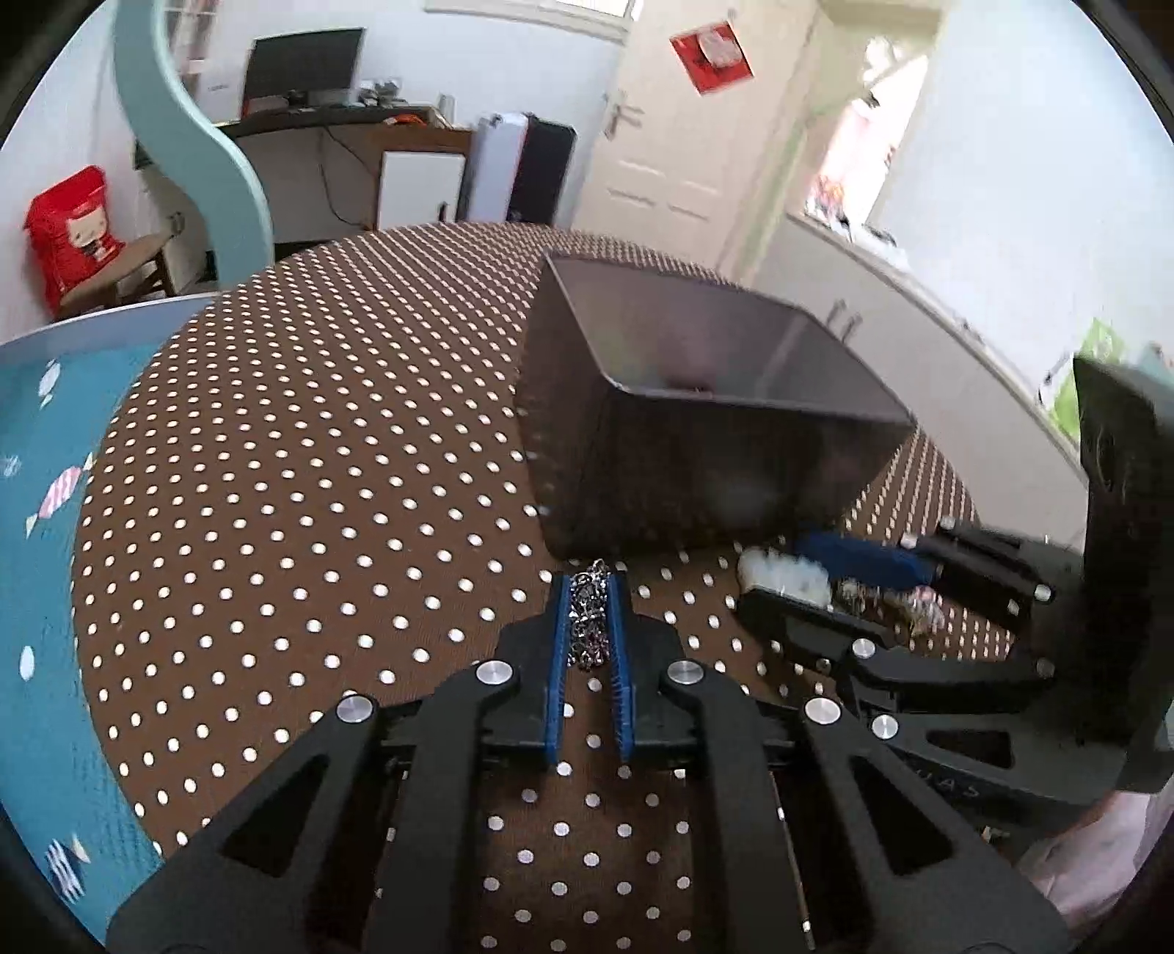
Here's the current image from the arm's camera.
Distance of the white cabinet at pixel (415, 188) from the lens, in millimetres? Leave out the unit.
1172
